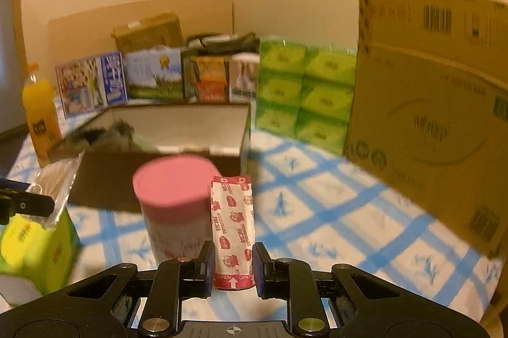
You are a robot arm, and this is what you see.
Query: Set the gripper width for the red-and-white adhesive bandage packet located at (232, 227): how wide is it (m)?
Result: approx. 0.025m
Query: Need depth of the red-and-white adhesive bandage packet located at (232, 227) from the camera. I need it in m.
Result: approx. 0.159m
